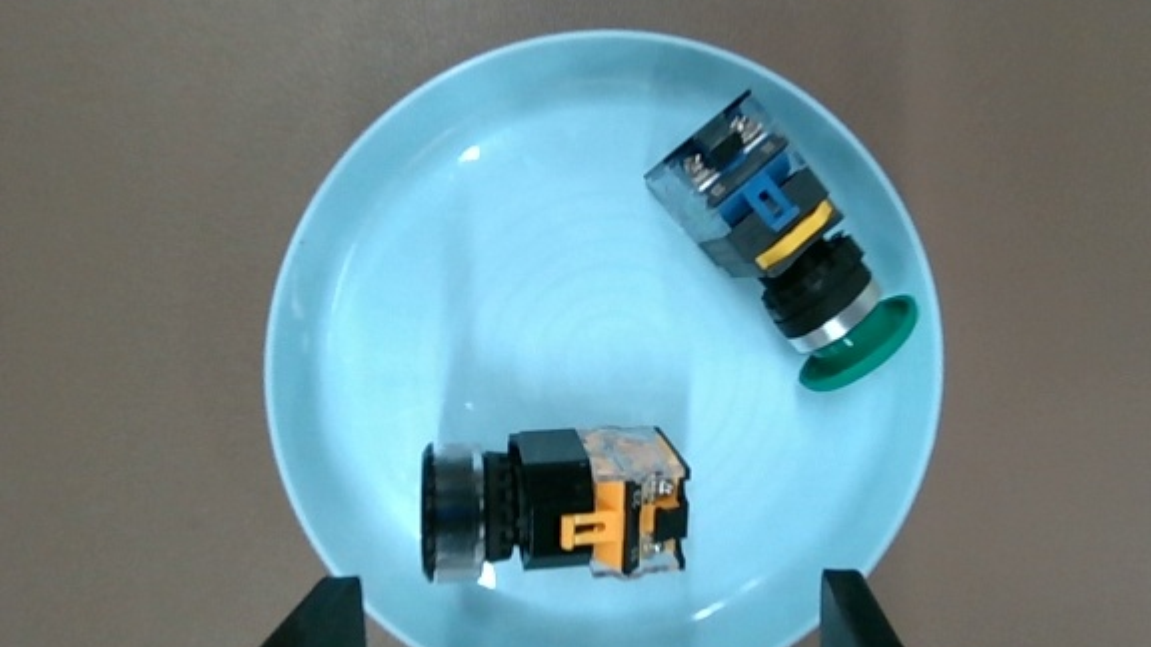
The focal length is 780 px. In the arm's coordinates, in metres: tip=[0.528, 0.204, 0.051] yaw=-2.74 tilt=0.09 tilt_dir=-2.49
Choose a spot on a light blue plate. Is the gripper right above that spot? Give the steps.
Light blue plate: at (490, 280)
Where the gripper would land: (593, 540)
Gap right in the picture ~ -0.028 m
Gap up in the picture ~ 0.064 m
Picture right, in the arm's axes = (cos(yaw), sin(yaw)) = (cos(-2.74), sin(-2.74)) = (-0.920, -0.391)
Picture up, in the arm's axes = (-sin(yaw), cos(yaw)) = (0.391, -0.920)
Move = gap right * picture right + gap up * picture up = -0.028 * (-0.920, -0.391) + 0.064 * (0.391, -0.920) = (0.051, -0.048) m
New position = tip + move = (0.528, 0.204) + (0.051, -0.048) = (0.579, 0.156) m
Length of the move = sqrt(0.051**2 + (-0.048)**2) = 0.070 m
Lined up (within 0.02 m)? 0.070 >= 0.02, so no
